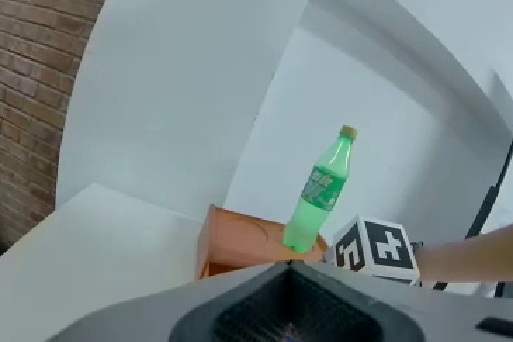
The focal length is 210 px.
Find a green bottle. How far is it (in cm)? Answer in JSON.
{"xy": [326, 182], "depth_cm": 34.0}
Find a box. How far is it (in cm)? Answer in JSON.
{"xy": [373, 247], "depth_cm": 18.4}
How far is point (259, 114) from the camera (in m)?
0.620
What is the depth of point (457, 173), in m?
0.905
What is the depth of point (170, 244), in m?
0.338
